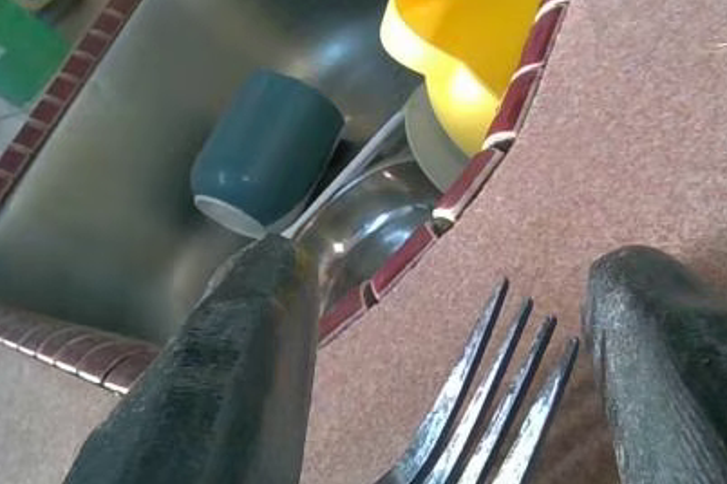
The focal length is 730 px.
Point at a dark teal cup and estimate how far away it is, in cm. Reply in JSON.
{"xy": [257, 167], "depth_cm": 45.8}
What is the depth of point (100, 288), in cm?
47.0
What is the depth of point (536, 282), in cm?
12.2
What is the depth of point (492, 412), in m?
0.114
